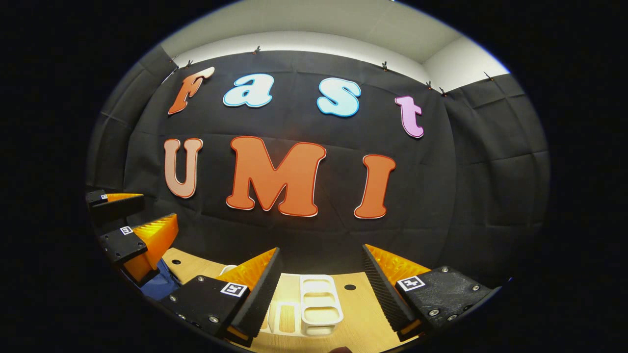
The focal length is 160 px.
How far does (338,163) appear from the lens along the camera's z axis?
60.4 cm

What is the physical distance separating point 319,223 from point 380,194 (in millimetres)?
296

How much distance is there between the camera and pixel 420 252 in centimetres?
69.0

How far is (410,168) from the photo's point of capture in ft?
2.142

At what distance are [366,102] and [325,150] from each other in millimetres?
333

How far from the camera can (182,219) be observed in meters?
0.557

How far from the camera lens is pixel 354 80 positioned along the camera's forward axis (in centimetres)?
60.2

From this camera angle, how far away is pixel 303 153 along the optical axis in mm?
579

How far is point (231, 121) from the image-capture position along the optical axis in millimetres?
540

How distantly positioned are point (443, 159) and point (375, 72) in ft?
2.212

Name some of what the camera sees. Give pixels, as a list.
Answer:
- wooden desk (358, 314)
- white bookshelf (316, 306)
- dark blue schoolbag (159, 287)

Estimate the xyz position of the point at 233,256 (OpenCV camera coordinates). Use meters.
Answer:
(-0.392, 0.413, 0.599)

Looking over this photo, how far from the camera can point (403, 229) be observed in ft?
2.179

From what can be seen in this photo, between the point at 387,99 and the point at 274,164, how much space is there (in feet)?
2.115

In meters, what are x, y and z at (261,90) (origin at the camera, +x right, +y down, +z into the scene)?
(-0.230, -0.436, 0.547)
